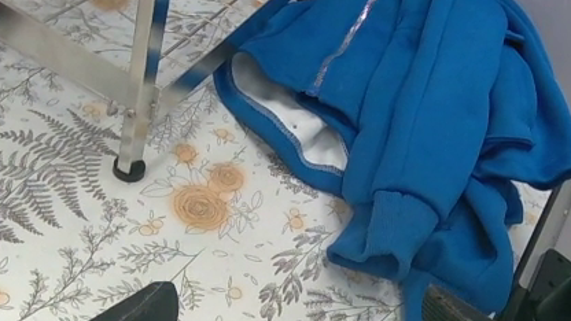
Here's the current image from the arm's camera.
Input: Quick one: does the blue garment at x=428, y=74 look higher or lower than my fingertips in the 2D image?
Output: higher
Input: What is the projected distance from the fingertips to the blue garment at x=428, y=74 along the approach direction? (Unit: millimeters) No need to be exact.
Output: around 332 millimetres
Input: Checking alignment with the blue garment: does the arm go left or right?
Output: right
